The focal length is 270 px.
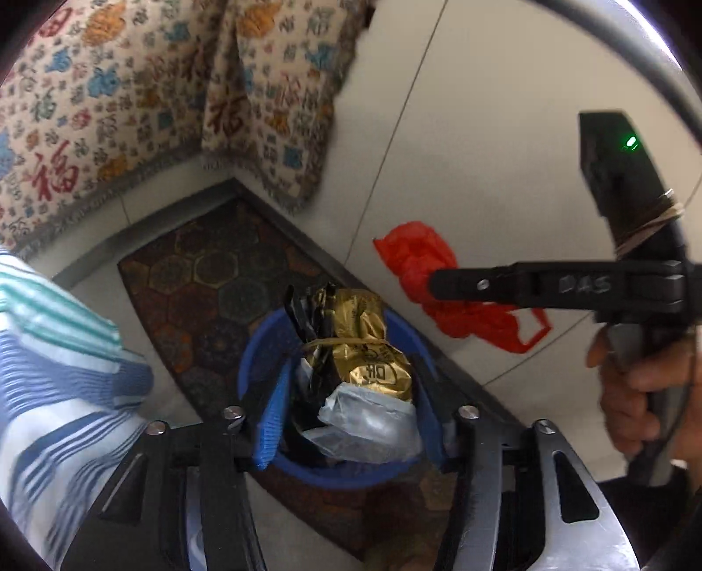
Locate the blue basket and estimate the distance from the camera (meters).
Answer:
(250, 365), 0.287 meters

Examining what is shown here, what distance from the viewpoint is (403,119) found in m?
0.341

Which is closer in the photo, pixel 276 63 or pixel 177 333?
pixel 276 63

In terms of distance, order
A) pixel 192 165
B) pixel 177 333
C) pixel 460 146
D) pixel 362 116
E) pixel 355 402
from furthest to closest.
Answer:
pixel 192 165, pixel 177 333, pixel 362 116, pixel 460 146, pixel 355 402

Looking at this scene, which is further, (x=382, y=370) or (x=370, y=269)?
(x=370, y=269)

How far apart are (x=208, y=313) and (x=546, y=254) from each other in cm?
66.1

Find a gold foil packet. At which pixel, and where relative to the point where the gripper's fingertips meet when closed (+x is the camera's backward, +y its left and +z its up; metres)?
(364, 347), offset (0.017, -0.007, 0.010)

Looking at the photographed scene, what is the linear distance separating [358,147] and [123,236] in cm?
64.5

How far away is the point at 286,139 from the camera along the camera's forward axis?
442mm

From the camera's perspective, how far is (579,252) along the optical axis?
0.882 ft

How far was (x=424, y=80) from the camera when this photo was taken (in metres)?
0.284

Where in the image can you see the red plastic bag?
(421, 264)

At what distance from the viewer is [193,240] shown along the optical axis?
673 millimetres

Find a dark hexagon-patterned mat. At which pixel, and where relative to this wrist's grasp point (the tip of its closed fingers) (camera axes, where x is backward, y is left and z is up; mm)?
[198,281], offset (-472, 374, 56)

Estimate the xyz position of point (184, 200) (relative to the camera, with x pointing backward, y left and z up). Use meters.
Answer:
(-0.651, 0.472, 0.258)

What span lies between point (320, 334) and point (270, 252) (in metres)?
0.637

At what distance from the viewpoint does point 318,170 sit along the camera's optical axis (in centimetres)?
49.4

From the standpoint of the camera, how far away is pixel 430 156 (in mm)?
350

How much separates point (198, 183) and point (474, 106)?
2.251ft

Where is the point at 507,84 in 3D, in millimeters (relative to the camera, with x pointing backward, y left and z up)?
(-218, -197, 255)

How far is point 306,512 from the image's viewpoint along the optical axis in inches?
14.23
